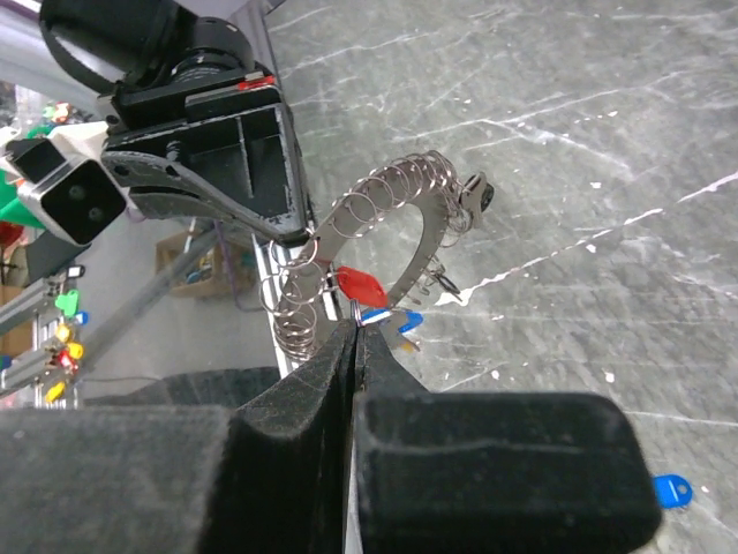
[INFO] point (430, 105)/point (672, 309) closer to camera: point (672, 309)
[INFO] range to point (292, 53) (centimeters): 62.5
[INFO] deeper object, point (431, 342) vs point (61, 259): point (61, 259)
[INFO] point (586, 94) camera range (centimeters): 43.1
